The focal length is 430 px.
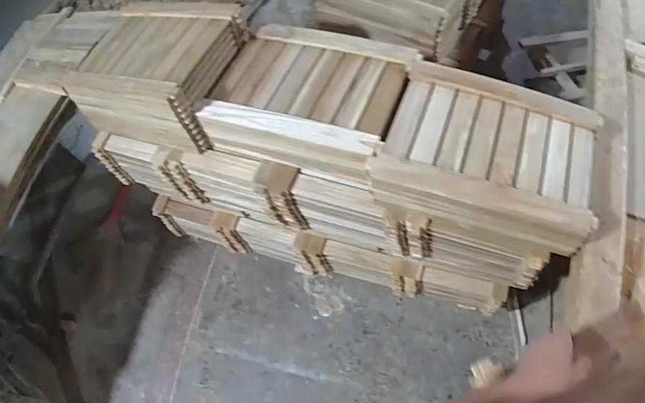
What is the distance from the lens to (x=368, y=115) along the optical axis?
0.841 meters

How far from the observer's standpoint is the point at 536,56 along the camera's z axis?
1.833 m

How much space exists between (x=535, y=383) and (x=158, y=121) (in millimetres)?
846

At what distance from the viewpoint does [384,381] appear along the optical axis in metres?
1.362

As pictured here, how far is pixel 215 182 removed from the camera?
103.7cm

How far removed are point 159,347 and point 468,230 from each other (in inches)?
49.56

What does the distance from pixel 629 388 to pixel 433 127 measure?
1.902 ft

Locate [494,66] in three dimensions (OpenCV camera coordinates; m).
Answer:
(0.771, -0.652, 1.843)

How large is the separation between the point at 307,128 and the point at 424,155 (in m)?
0.232

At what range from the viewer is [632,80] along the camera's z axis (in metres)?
0.926

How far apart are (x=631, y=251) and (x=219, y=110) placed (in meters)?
0.939

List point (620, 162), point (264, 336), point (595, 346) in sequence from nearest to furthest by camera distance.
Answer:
point (595, 346) → point (620, 162) → point (264, 336)

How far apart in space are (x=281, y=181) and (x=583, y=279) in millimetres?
643

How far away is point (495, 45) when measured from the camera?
6.236 ft

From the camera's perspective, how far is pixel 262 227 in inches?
51.53

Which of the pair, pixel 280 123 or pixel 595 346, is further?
pixel 280 123

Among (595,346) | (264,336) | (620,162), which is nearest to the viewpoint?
(595,346)

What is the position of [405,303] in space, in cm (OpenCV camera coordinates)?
(28.2, 35.5, 145.0)

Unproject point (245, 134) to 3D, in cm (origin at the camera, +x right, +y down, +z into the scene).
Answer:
(-16.4, -13.7, 87.5)

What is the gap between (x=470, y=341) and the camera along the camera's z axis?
134.4 cm

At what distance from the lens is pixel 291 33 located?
38.50 inches
